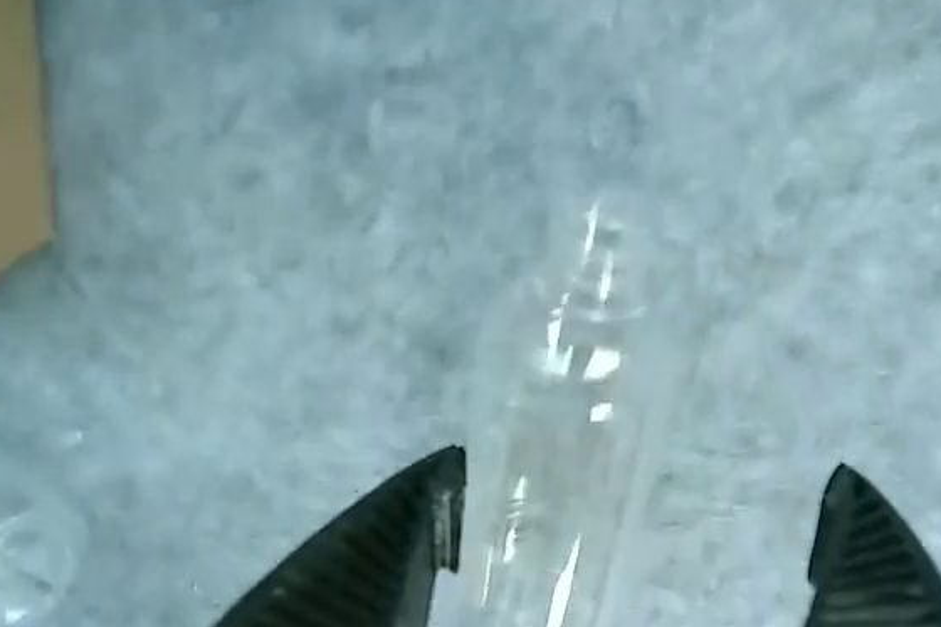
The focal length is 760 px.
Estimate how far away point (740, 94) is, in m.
0.143
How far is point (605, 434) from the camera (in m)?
0.183
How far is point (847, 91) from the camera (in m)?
0.141
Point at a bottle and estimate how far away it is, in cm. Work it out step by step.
Location: (570, 389)
Edge pixels: (468, 435), (659, 448)
Size in pixels = sqrt((659 - 468)**2 + (448 - 435)**2) = 191 px
Real size ~ 4.7 cm
Depth = focal length * real size / size in pixels = 760 * 4.7 / 191 = 18.7 cm
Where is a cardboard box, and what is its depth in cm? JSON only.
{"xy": [17, 209], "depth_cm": 15.1}
